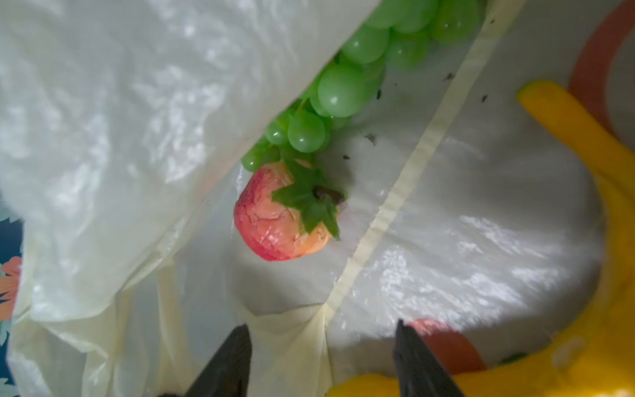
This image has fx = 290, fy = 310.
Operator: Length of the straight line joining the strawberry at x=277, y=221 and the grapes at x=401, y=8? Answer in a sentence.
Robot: Measured in 3D, the distance from the strawberry at x=277, y=221 to the grapes at x=401, y=8 is 9.2 cm.
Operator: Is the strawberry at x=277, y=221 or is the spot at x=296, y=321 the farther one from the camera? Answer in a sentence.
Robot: Depth comparison of the strawberry at x=277, y=221 and the spot at x=296, y=321: the farther is the spot at x=296, y=321.
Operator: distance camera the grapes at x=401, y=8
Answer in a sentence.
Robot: Seen from the camera, the grapes at x=401, y=8 lie at a depth of 8.8 cm.
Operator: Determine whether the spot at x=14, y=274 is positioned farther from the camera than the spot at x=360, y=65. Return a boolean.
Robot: True
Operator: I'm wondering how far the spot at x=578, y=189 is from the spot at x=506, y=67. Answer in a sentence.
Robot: In the real scene, the spot at x=506, y=67 and the spot at x=578, y=189 are separated by 4.9 cm, point to point.
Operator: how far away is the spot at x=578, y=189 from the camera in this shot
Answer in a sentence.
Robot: From where the picture was taken, the spot at x=578, y=189 is about 10.4 cm away.
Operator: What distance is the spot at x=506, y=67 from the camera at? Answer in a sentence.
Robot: Measured from the camera, the spot at x=506, y=67 is 10.8 cm away.
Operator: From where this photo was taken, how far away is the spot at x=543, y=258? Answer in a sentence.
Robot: By my estimate, the spot at x=543, y=258 is 11.5 cm from the camera.
